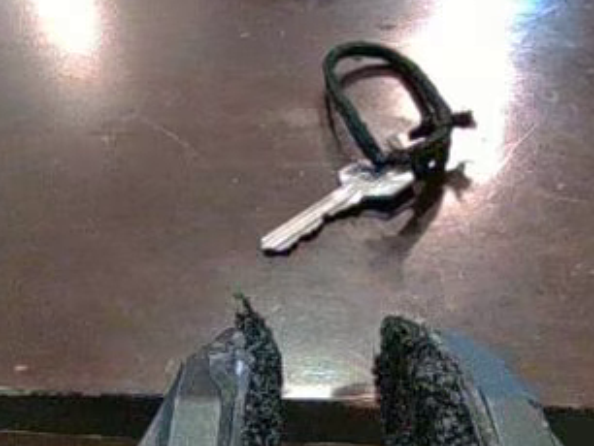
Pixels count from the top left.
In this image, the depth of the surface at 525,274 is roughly 18 cm.
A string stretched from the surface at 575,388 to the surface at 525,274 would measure 3 cm.
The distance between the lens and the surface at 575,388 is 15 cm.
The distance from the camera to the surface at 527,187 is 20 cm.
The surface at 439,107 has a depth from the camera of 23 cm.
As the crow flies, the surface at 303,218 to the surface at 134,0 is 17 cm.
